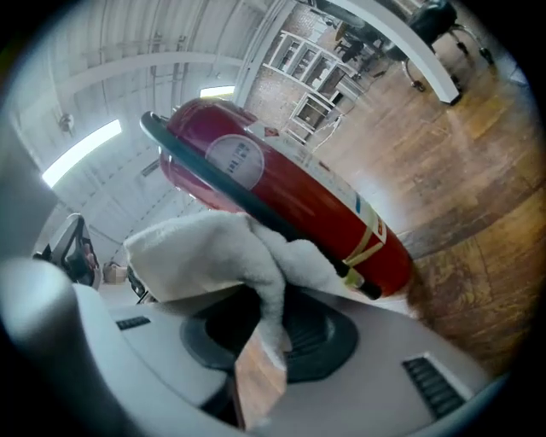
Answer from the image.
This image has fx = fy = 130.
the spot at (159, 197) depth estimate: 3.40 m
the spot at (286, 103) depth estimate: 3.14 m
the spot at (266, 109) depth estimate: 3.45 m
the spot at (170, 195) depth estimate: 3.75 m
